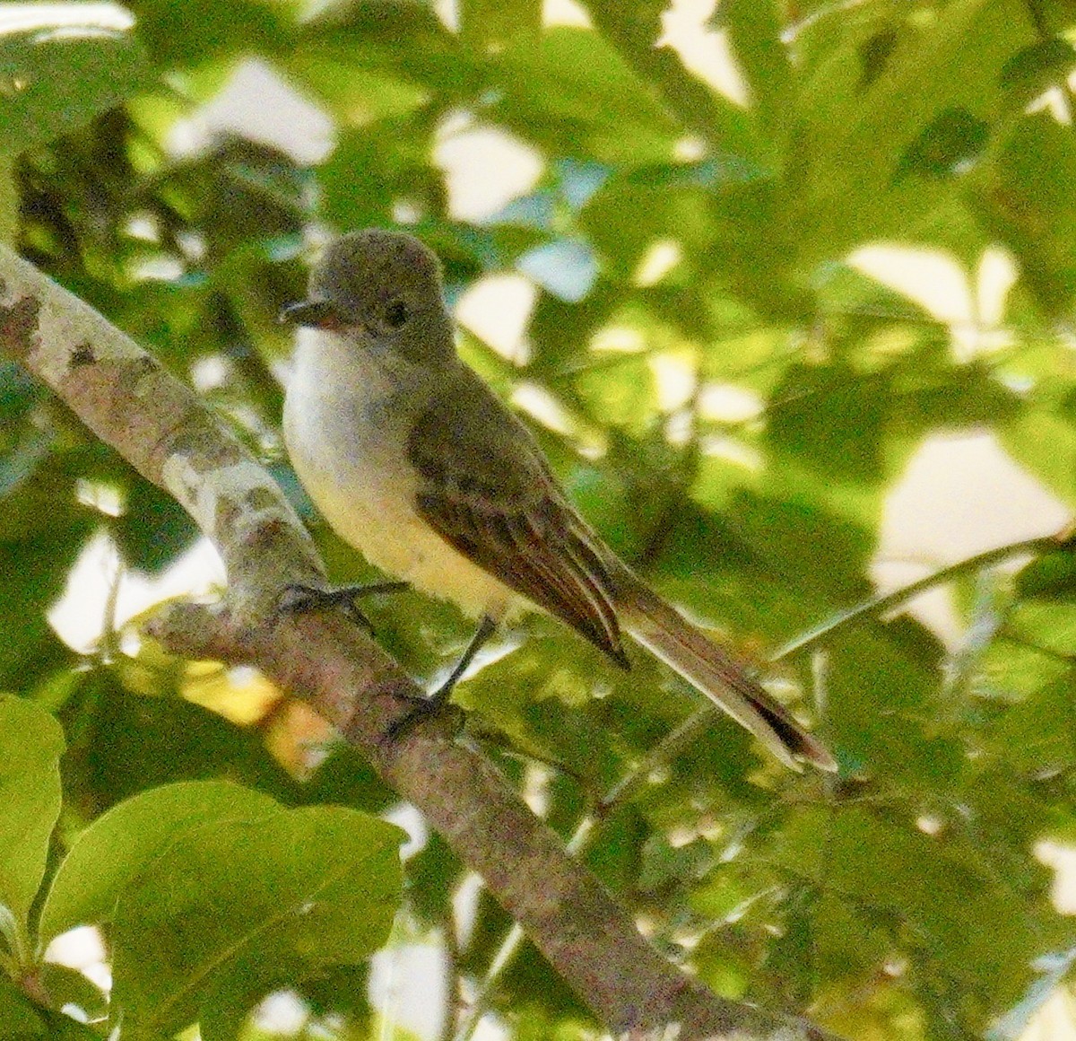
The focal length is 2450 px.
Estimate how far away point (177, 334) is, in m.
0.639
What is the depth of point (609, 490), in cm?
61.8
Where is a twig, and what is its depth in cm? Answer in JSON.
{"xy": [915, 588], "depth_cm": 57.9}
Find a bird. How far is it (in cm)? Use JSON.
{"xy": [472, 483], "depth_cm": 69.8}
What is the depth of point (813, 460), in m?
0.621
